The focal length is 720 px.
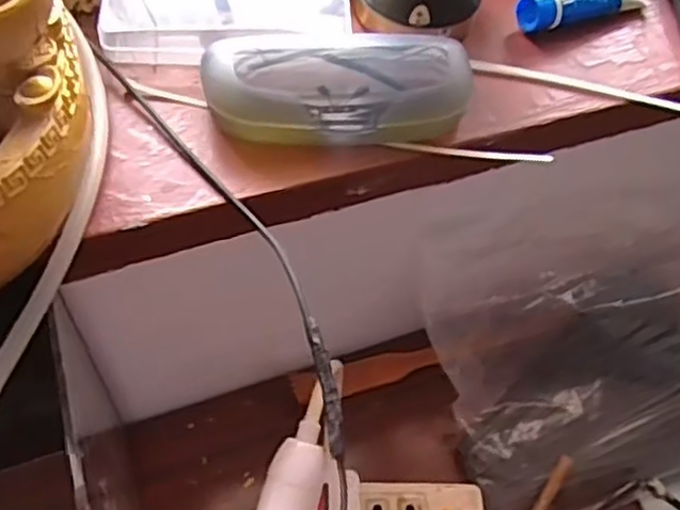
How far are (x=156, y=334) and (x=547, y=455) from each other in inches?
10.83

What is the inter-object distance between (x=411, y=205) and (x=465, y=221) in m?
0.04

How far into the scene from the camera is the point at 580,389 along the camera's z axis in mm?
505

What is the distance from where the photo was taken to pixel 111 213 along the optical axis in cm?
36.3

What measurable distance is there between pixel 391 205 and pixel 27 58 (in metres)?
0.25

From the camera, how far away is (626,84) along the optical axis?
447 millimetres

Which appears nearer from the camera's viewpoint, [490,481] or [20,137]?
[20,137]

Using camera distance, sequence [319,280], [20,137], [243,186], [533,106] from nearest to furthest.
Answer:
[20,137]
[243,186]
[533,106]
[319,280]

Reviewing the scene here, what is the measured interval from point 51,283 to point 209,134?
121 millimetres

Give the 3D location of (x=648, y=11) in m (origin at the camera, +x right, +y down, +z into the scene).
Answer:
(0.213, -0.168, 0.494)

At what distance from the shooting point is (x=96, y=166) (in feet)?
1.21

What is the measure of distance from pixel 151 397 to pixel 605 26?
39.5 centimetres

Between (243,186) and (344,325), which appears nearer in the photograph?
(243,186)

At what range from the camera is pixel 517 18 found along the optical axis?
0.47m

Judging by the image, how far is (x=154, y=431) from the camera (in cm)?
50.6

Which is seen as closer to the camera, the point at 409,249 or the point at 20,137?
the point at 20,137

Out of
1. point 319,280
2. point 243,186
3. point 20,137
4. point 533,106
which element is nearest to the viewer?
point 20,137

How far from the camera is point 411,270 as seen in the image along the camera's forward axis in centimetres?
48.8

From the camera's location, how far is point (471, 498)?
46.7 centimetres

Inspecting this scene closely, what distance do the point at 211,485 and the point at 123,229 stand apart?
222 mm

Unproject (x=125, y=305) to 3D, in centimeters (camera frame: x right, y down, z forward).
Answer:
(-13.9, 3.3, 46.3)

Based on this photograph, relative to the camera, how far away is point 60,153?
30.4 centimetres

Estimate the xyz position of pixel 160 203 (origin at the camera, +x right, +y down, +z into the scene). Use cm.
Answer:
(-9.3, -2.7, 37.1)
